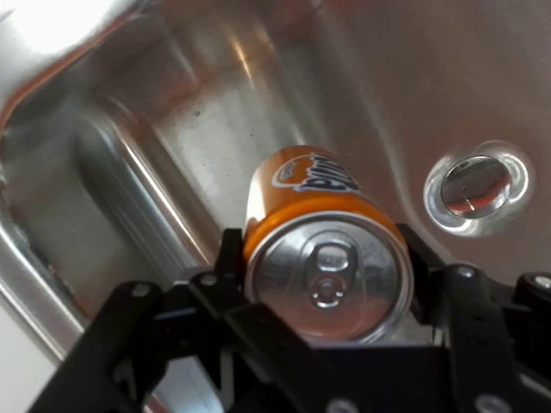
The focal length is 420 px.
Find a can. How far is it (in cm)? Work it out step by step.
Pixel: (329, 273)
Edges: (244, 244), (405, 244)
Apparent size = 405 - 244 = 161 px
Physical size: about 5.2 cm
Depth = focal length * physical size / apparent size = 420 * 5.2 / 161 = 13.6 cm
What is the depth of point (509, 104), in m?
0.261
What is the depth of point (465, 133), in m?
0.271
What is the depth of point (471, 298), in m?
0.101
